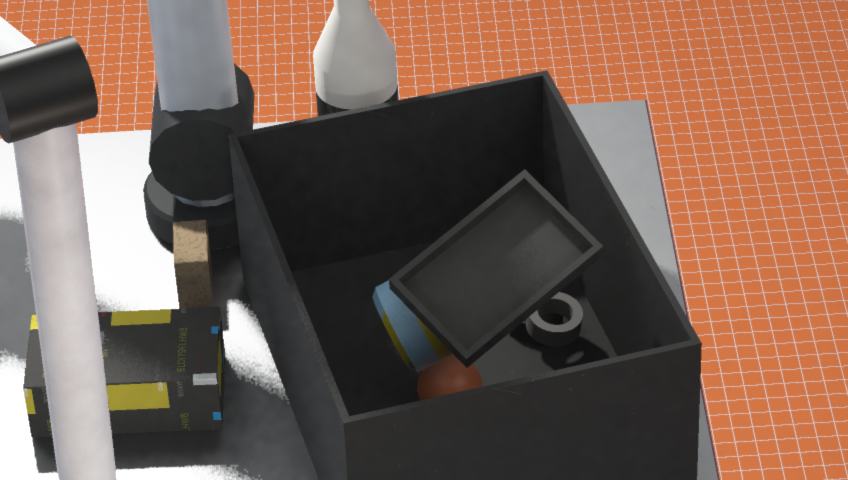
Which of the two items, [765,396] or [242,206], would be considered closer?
[242,206]

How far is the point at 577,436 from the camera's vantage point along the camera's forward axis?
7.489 ft

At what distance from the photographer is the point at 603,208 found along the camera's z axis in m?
2.44

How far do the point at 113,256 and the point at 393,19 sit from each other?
1880 millimetres

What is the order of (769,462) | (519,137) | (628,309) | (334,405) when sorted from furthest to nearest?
(769,462) > (519,137) > (628,309) > (334,405)

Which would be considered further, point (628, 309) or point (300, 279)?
point (300, 279)

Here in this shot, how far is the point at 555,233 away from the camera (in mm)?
2382

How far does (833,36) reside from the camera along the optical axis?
14.397 ft

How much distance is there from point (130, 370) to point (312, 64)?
1996 mm

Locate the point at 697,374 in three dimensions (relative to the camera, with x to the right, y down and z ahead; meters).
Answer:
(0.223, 0.110, 2.278)

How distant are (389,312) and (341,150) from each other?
0.22 m

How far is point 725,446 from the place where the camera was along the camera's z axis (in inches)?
144.66

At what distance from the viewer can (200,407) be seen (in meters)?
2.43

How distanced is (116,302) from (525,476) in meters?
0.49

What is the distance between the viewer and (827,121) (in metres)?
4.22

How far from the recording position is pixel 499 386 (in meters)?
2.23

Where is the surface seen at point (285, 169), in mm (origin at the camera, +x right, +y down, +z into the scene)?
(-126, -64, 2535)
